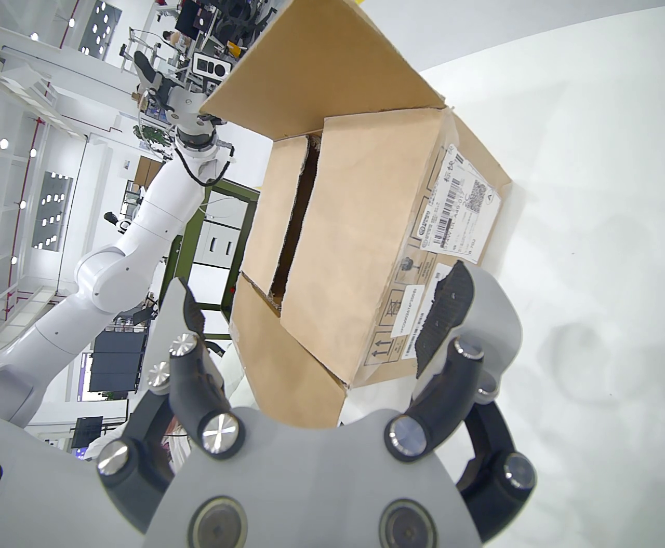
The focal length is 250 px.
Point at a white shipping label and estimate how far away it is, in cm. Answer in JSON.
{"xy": [463, 206], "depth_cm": 21.5}
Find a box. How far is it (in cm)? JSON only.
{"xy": [380, 189], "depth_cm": 20.0}
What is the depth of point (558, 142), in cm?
23.4
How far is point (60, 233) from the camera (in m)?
4.92
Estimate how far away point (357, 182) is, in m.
0.21
